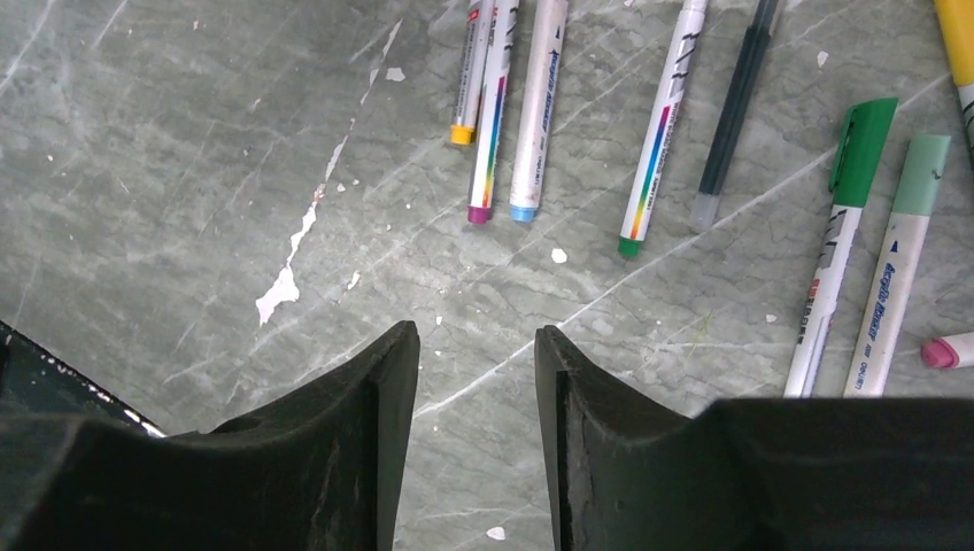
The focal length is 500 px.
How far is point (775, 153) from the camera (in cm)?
20.5
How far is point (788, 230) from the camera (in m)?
0.211
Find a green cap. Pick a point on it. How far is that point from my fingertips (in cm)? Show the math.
Where the fingertips would meet: pixel (476, 336), depth ~ 14.9 cm
Green cap: pixel (871, 115), depth ~ 18.8 cm
Forward = object depth - fingertip depth = 18.8 - 14.9 = 3.9 cm
Right of the fingertips ~ 14.9 cm
Down from the fingertips ~ -7.9 cm
Straight-line distance = sqrt(forward**2 + right**2 + down**2) = sqrt(3.9**2 + 14.9**2 + (-7.9)**2) = 17.3 cm
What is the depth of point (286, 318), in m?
0.269
